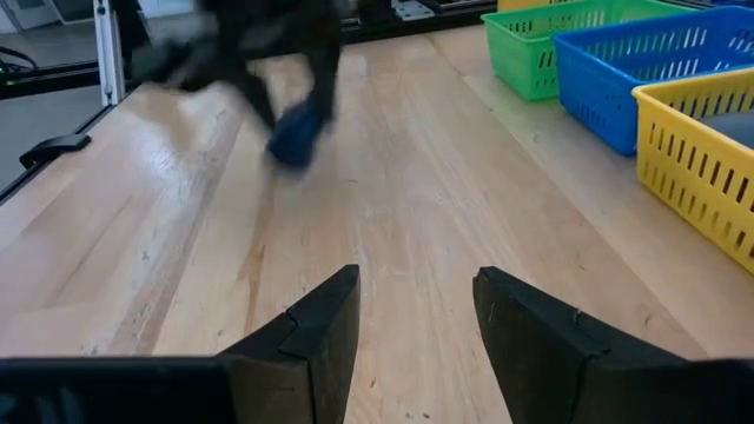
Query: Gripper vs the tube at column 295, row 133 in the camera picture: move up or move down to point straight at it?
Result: Up.
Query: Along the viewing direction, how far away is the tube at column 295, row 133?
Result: Roughly 0.240 metres.
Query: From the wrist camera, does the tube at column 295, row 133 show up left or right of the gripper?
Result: Left.
